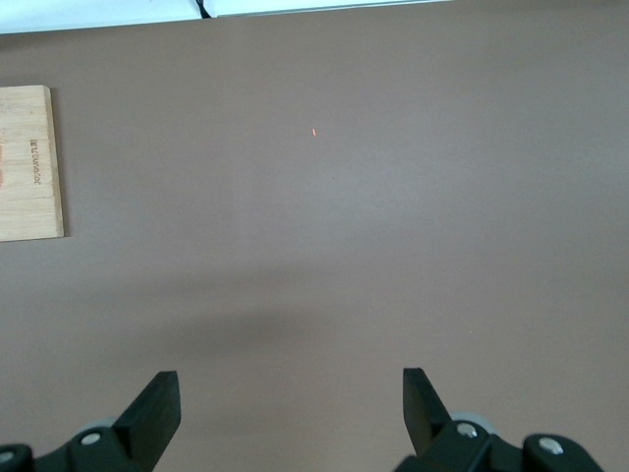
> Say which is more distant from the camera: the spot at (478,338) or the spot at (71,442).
The spot at (478,338)
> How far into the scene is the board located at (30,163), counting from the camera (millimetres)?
590 millimeters
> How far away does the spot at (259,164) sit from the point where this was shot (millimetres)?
610 millimeters
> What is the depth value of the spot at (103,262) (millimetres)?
614 millimeters
